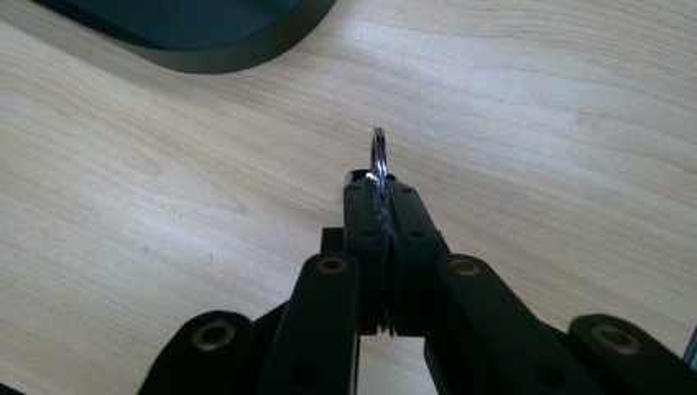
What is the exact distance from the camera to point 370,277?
0.08 m

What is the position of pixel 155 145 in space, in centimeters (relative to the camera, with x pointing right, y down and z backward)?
(-10.0, -2.7, -18.4)

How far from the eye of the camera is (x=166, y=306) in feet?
0.60

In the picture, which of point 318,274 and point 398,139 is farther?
point 398,139

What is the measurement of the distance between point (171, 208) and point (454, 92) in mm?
155

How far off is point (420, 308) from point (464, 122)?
0.401ft

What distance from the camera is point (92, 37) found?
0.19 m

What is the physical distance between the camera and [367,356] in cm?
17.9

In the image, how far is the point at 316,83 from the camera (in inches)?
7.11

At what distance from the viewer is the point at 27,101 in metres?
0.19

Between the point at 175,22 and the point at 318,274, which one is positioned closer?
the point at 318,274

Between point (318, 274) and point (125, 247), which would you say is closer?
point (318, 274)

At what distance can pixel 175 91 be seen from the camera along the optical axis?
184 mm

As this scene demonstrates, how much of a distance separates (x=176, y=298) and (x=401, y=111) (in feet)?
0.49

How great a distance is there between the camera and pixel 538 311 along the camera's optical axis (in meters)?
0.18

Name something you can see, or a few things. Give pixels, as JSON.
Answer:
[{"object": "metal ring", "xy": [378, 157]}]

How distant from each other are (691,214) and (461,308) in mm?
185

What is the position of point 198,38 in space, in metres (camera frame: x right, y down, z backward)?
(-0.076, -0.081, -0.181)
